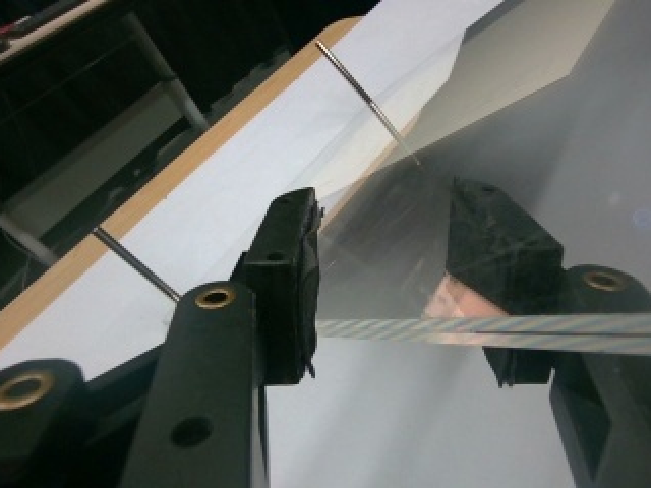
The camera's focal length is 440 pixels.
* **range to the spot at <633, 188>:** 21.3 cm
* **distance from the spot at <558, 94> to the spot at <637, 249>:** 15.2 cm
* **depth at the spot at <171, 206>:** 39.4 cm
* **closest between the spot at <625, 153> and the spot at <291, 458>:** The spot at <291, 458>
